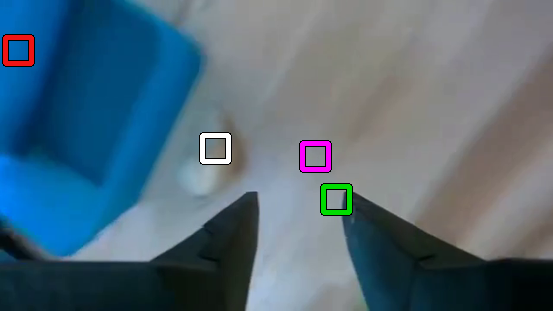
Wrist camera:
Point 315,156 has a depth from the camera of 8.5 inches.
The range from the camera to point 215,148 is 9.1 inches.
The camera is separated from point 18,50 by 7.9 inches.
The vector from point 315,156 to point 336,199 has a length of 1.5 inches.
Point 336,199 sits 8.6 inches from the camera.
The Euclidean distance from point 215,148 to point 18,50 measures 6.1 inches.
